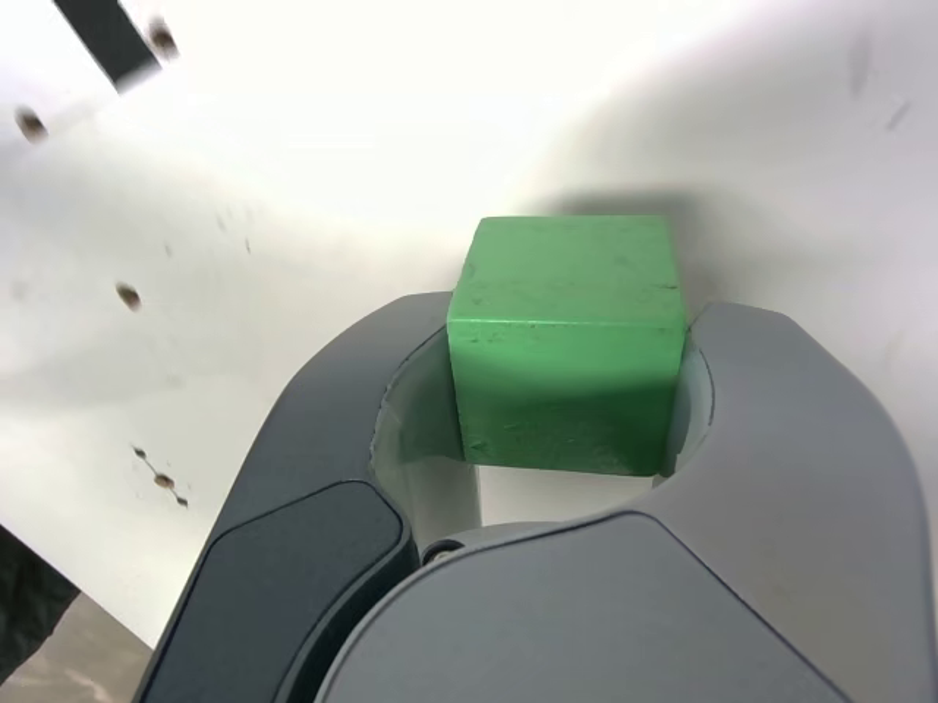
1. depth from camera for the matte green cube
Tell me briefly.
9.5 cm from the camera.
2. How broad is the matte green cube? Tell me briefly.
My estimate is 3.9 cm.
